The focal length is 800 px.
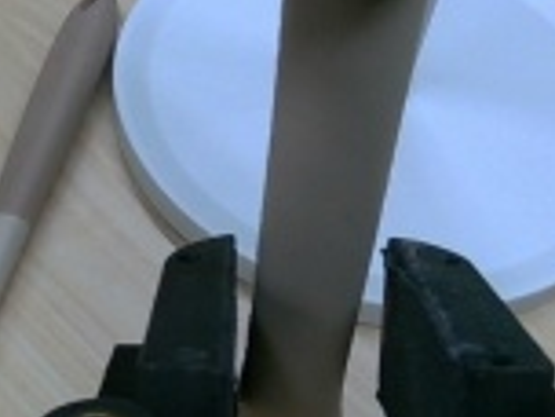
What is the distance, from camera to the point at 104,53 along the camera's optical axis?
30.2 centimetres

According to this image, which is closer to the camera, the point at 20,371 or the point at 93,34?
the point at 20,371

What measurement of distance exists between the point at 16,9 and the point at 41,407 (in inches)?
7.05

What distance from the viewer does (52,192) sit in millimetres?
277

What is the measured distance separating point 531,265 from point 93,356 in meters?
0.149

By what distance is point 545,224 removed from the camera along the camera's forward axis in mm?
284

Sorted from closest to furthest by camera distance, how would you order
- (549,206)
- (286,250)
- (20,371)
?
(286,250), (20,371), (549,206)

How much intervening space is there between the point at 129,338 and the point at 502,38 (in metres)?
0.206

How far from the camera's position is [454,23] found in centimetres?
34.6

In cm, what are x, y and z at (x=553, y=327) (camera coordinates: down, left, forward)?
(4.0, -9.3, 27.1)

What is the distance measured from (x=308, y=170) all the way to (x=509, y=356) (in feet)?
0.099

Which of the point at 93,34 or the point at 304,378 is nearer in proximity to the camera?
the point at 304,378

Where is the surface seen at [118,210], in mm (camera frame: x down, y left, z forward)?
(1, 56, 276)

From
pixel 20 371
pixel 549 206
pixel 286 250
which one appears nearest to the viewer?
pixel 286 250

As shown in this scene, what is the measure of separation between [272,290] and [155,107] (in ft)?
0.683

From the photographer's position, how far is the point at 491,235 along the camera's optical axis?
0.912 ft

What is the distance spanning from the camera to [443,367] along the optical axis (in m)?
0.076

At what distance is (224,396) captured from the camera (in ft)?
0.242

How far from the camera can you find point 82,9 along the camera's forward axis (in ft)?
1.032

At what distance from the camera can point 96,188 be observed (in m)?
0.280

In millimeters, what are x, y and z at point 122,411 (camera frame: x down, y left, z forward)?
(19, 14, 71)

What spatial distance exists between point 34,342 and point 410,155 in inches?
5.85
